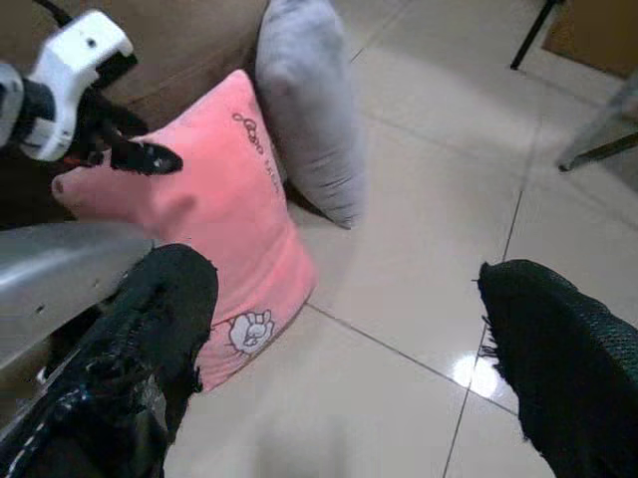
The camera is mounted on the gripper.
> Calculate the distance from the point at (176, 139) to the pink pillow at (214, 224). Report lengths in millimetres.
109 millimetres
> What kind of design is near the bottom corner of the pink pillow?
There is a white cartoon hand or paw with a dark outline.
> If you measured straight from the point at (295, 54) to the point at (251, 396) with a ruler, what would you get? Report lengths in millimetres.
515 millimetres
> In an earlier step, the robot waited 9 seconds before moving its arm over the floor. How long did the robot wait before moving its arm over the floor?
9 seconds
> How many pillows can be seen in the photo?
There are two pillows.
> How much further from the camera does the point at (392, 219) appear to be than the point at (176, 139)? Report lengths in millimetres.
398 millimetres
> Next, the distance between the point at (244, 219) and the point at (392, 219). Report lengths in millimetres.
414 millimetres
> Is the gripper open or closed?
It is open.
